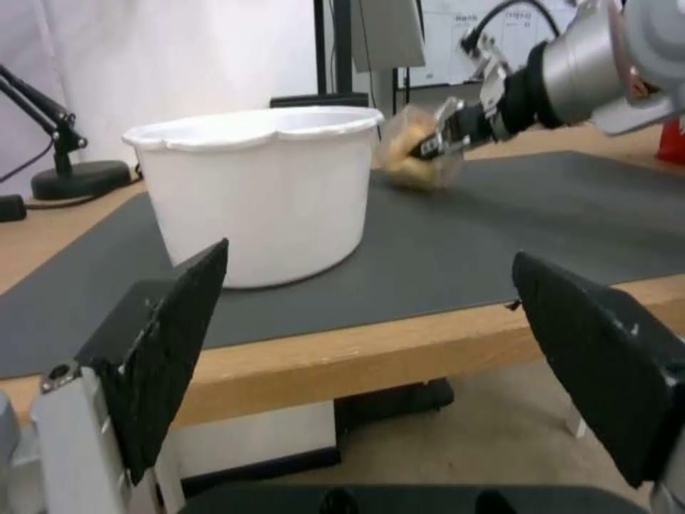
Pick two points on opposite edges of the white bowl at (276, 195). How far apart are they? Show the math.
Physical size ≈ 17.9 cm
Opposite edges: (155, 210), (368, 185)
Size in pixels = √((368 − 155)² + (210 − 185)²) = 214 px
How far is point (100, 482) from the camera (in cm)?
6.1
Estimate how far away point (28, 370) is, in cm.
21.9
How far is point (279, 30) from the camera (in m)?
0.76
